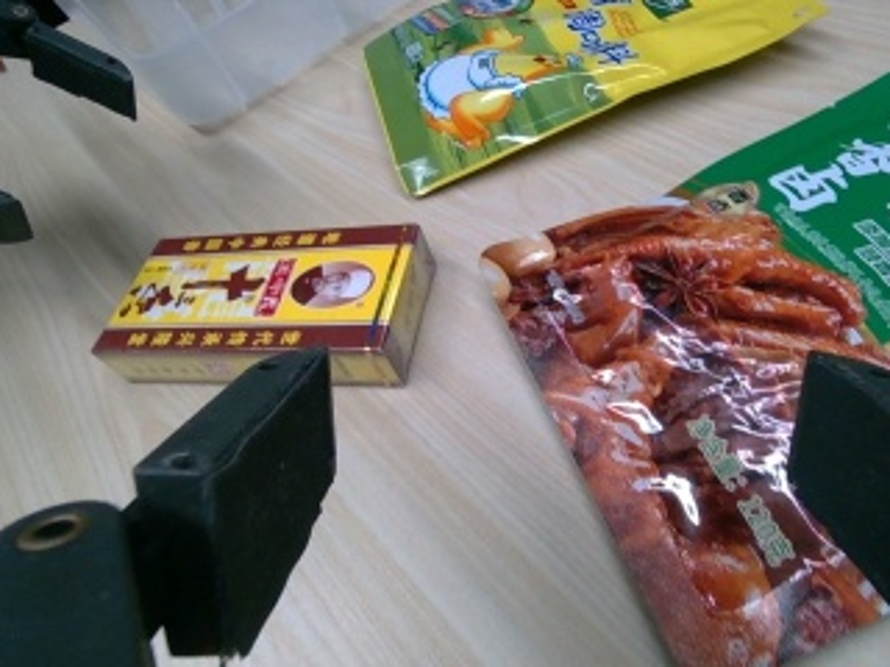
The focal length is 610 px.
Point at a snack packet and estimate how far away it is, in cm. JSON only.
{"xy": [493, 73], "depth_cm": 28.1}
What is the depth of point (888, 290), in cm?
18.4
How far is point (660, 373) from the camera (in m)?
0.18
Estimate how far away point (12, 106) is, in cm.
42.2
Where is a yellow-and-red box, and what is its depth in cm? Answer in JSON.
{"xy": [240, 298], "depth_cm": 22.5}
